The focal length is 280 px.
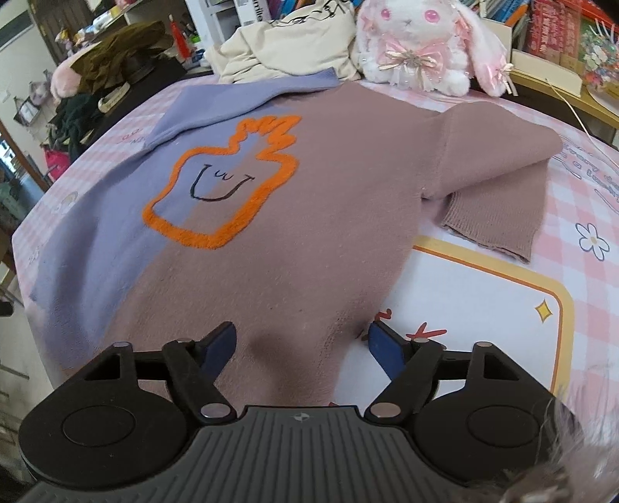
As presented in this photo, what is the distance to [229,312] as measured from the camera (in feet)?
0.563

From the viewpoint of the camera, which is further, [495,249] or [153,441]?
[495,249]

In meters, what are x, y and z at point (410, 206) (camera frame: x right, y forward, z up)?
(0.080, 0.197, 0.037)

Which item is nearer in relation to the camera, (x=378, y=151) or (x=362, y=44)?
(x=378, y=151)

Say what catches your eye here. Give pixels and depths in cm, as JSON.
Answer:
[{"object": "cream garment", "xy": [290, 43], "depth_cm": 40.1}, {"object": "lilac sleeve", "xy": [217, 105], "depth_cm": 36.7}, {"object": "sweater", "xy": [302, 217], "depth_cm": 21.2}, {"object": "white plush rabbit", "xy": [422, 43], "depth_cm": 26.2}]

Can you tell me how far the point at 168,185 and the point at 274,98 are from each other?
0.185 metres

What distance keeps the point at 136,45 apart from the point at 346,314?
842 mm

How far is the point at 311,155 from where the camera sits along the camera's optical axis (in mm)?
254

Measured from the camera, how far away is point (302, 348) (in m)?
0.157

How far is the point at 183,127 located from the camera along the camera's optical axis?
0.341 meters

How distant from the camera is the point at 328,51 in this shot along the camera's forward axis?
37.1 cm

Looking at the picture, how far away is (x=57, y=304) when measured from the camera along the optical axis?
0.183 m

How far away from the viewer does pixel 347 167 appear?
0.234 meters

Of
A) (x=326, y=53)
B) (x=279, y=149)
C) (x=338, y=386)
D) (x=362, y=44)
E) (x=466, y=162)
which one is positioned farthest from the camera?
(x=326, y=53)

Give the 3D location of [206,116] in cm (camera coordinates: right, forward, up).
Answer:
(-12.7, 34.8, 19.3)

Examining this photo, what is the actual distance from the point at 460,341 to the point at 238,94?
40.4 centimetres

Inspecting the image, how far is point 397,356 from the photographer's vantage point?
9.8cm

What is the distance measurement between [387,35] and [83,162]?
2.017 ft
